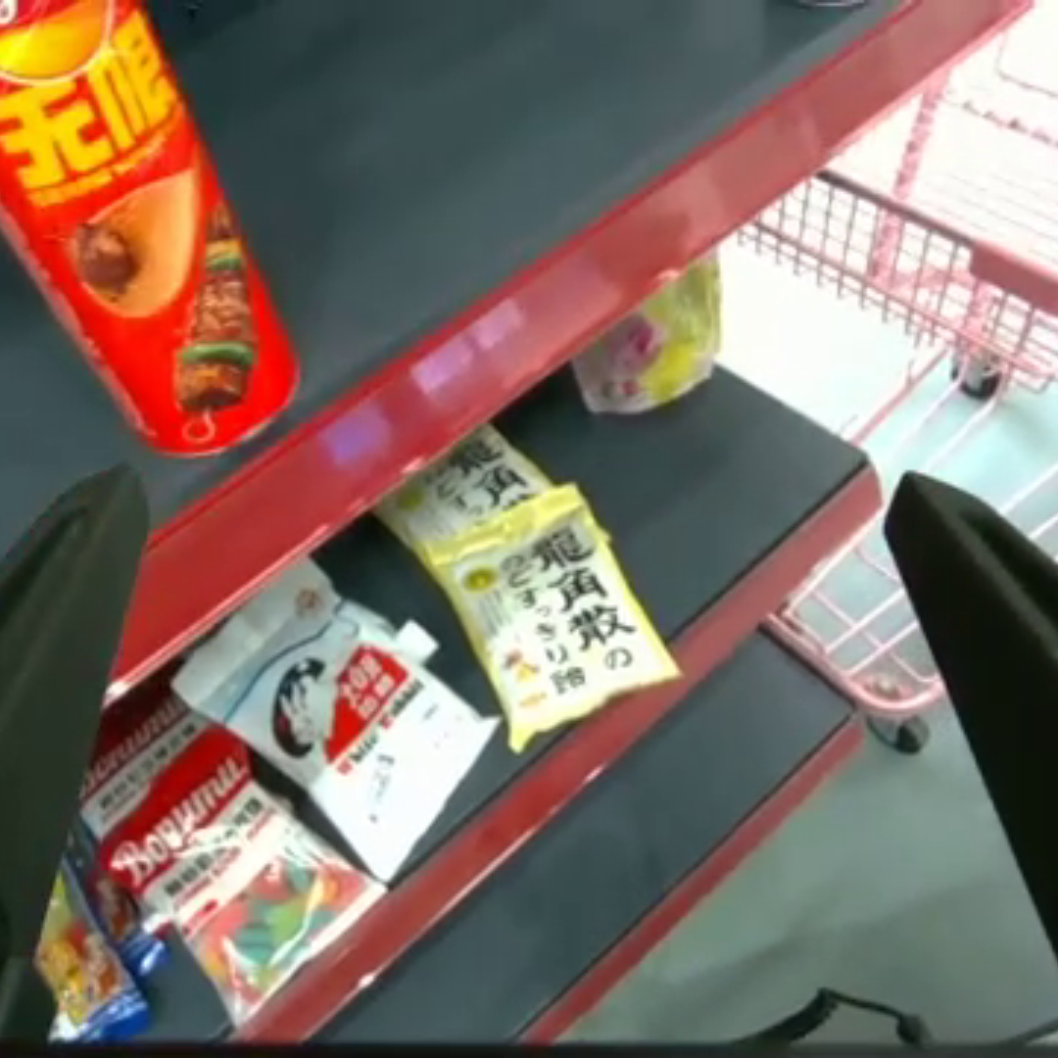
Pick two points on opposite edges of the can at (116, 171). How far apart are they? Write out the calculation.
Actual size ≈ 6.1 cm
Opposite edges: (12, 244), (188, 122)
Apparent size = √((188 - 12)² + (244 - 122)²) = 214 px
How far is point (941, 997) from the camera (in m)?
1.017
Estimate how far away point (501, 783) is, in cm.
70.0
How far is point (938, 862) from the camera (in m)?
1.085
